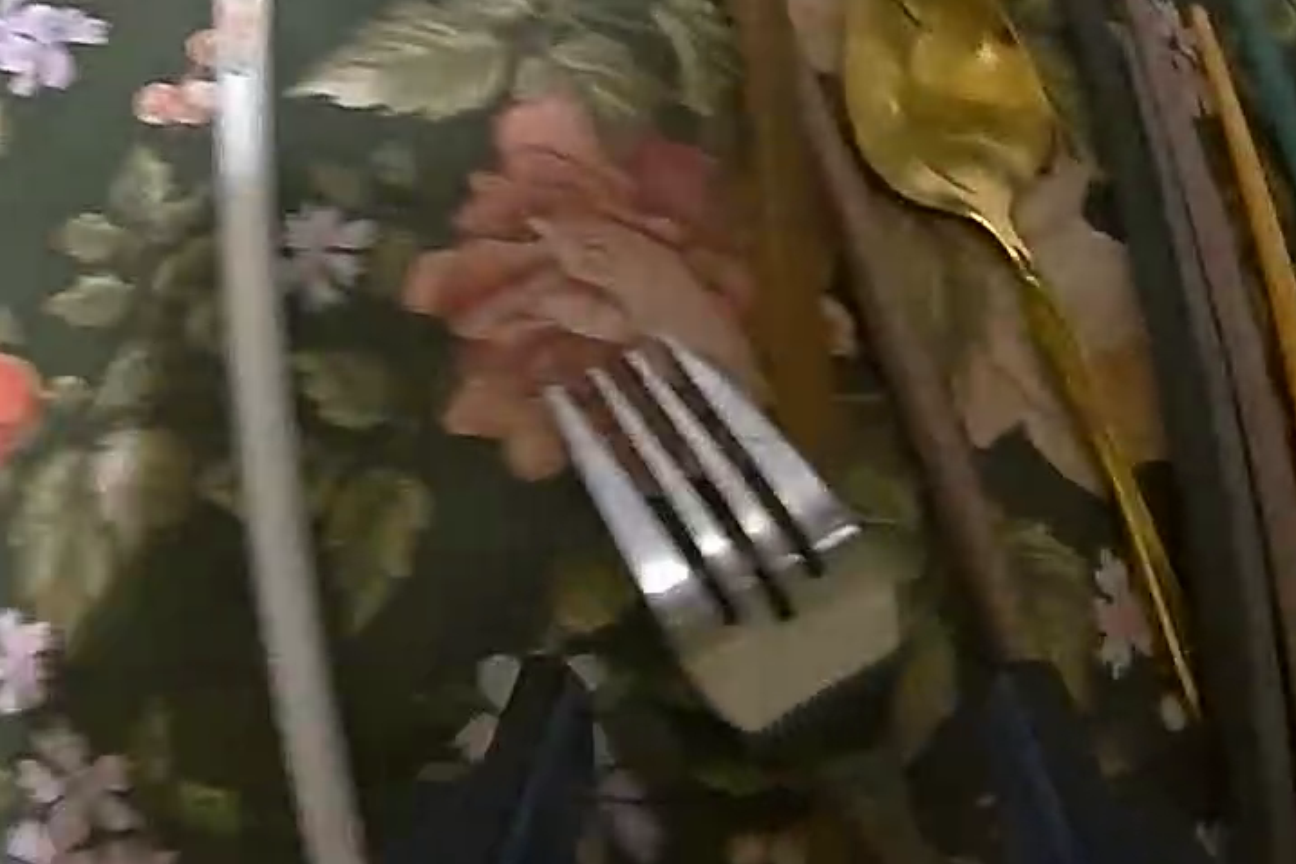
Tell me how far into the scene the gold spoon at column 953, row 116 sits, measured from the camera. A rough figure will do. Tell me briefly.
0.16 meters.

Say the depth of the fork at column 772, row 590. A rough figure will do. Tell me briefly.
Roughly 0.13 meters.

So how long's the fork at column 772, row 590? A rough figure will do. Tell me briefly.
Probably 0.05 meters.

Checking: how far is the gold spoon at column 953, row 116 from the fork at column 772, row 590? A rough figure will do. Tell me briefly.
It comes to 0.07 meters.

